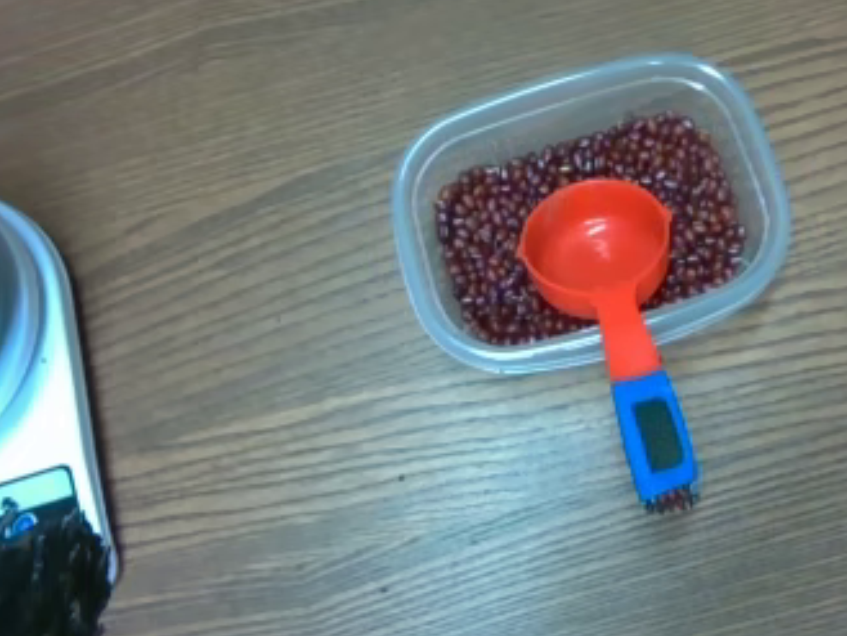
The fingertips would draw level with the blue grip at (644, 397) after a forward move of 19cm.
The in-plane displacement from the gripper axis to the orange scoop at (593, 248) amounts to 3cm to the right and 8cm down.
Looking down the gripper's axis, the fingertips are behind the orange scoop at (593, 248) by 28cm.
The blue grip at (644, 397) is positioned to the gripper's right.
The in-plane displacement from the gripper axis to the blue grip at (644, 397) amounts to 4cm to the right and 10cm down.
